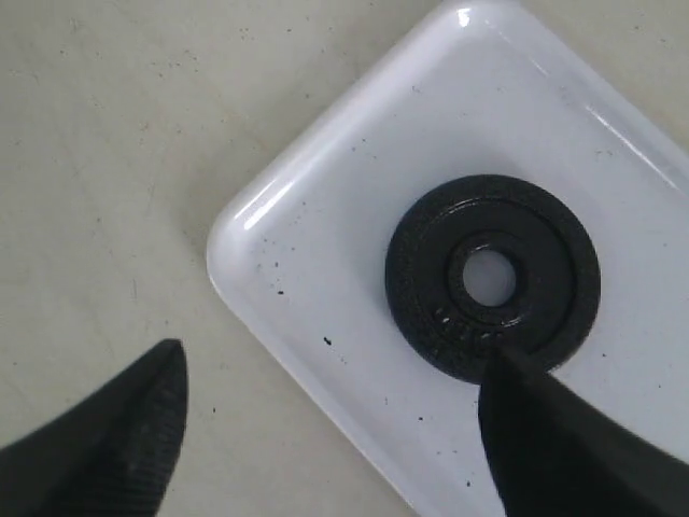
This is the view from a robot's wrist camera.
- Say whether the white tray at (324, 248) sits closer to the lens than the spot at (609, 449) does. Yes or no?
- No
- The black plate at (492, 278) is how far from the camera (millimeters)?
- I'd estimate 242 mm.
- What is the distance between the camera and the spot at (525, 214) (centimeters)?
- Maybe 23.5 cm.
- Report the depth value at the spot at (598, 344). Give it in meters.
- The camera is 0.239 m from the spot at (598, 344).
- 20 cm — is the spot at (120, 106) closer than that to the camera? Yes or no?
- No
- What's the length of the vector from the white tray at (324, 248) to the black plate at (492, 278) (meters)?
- approx 0.078 m
